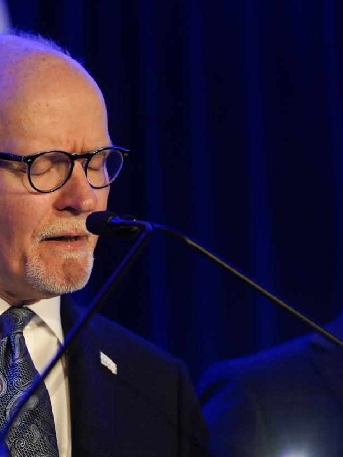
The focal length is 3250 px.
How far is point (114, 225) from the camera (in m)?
3.005
